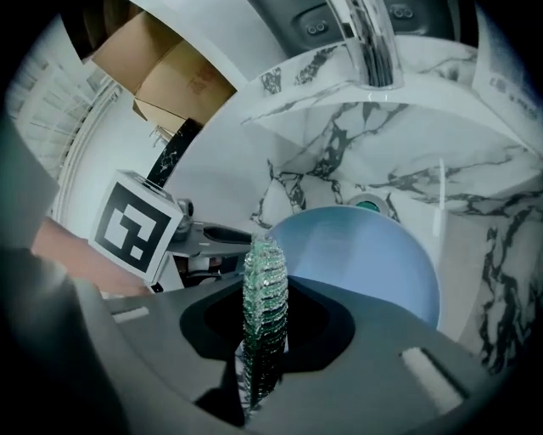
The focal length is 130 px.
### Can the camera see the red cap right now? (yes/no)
No

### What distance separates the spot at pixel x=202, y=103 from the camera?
44.3 centimeters

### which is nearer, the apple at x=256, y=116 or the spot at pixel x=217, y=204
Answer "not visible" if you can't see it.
not visible

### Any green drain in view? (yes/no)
Yes

